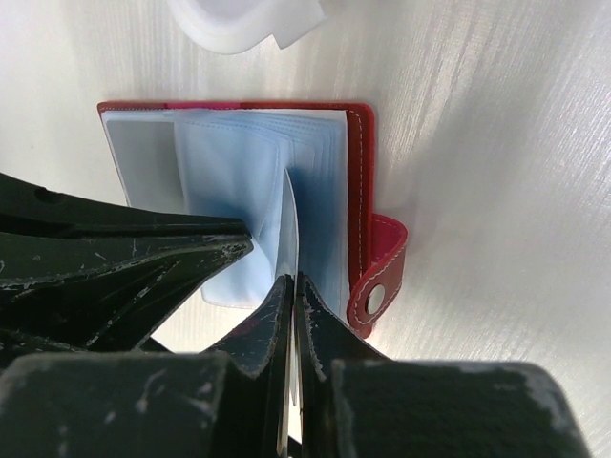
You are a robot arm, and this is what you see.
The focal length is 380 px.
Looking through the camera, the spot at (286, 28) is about 93 mm away.
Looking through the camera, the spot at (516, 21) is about 100 mm away.
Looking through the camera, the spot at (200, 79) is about 164 mm away.
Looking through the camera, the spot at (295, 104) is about 145 mm away.
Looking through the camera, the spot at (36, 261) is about 113 mm away.
